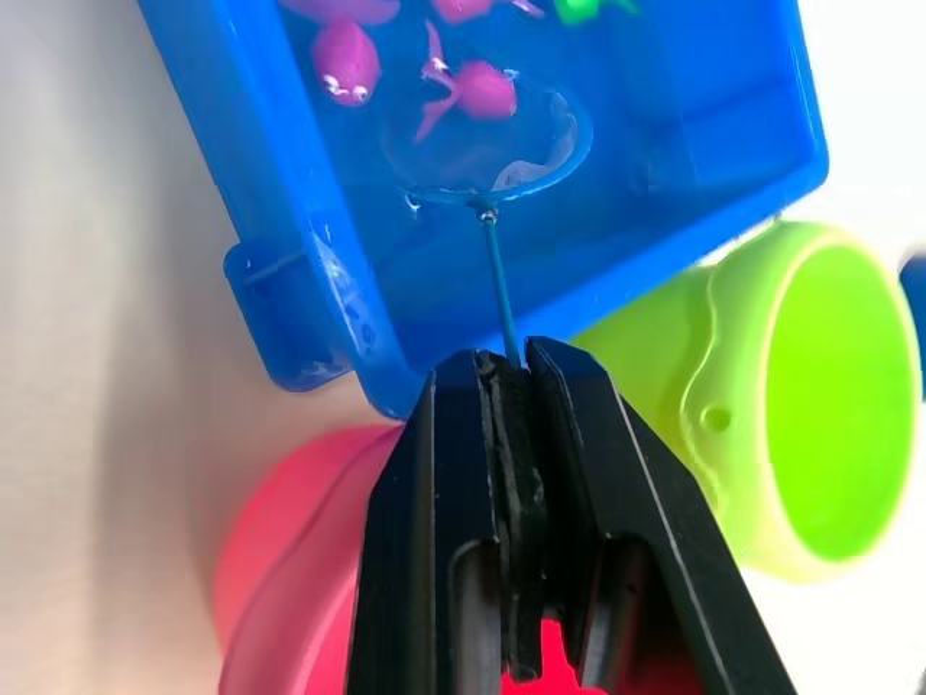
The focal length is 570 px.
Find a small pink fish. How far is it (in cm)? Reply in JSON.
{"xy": [483, 93], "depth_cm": 19.4}
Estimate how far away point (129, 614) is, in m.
0.167
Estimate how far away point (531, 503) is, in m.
0.062
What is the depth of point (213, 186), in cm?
17.8
